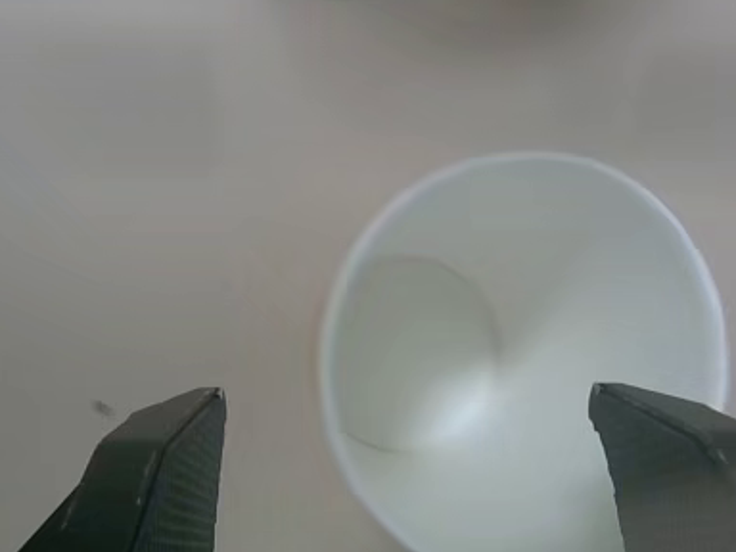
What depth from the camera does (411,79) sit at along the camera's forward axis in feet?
0.692

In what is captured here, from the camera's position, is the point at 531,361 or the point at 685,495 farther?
the point at 531,361

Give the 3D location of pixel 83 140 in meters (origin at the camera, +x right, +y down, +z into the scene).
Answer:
(-0.074, -0.035, 0.197)

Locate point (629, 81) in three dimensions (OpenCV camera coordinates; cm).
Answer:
(7.4, -5.5, 22.2)

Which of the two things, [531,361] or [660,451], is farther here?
[531,361]

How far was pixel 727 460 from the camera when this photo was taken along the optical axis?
0.238 feet

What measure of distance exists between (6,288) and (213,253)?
0.054 meters

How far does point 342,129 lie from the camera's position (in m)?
0.207

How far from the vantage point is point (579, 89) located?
218mm

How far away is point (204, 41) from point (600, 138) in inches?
4.39

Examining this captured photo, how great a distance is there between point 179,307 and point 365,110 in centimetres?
7.3

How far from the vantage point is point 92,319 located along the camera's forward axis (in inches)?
7.66

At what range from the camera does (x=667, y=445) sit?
0.082 m

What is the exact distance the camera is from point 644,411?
8.8 centimetres

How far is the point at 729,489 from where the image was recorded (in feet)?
0.230

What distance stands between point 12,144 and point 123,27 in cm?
4.2
